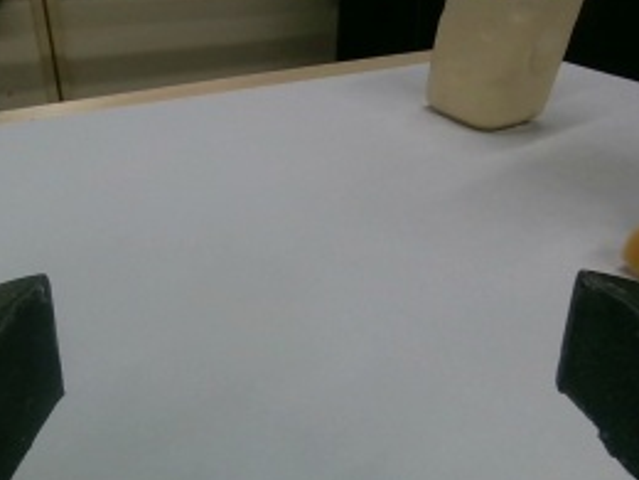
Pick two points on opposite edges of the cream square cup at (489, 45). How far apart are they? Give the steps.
Real size ≈ 9.7 cm
Edges: (438, 34), (560, 62)
Apparent size = √((560 − 438)² + (62 − 34)²) = 125 px
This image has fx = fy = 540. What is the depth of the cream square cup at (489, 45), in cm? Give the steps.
Distance from the camera = focal length × real size / apparent size = 540 × 9.7 / 125 = 41.9 cm
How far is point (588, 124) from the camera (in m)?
0.459
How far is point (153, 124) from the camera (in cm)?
42.4
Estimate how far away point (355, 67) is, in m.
0.639
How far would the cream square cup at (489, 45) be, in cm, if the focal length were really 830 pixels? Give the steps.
Distance from the camera = focal length × real size / apparent size = 830 × 9.7 / 125 = 64.4 cm
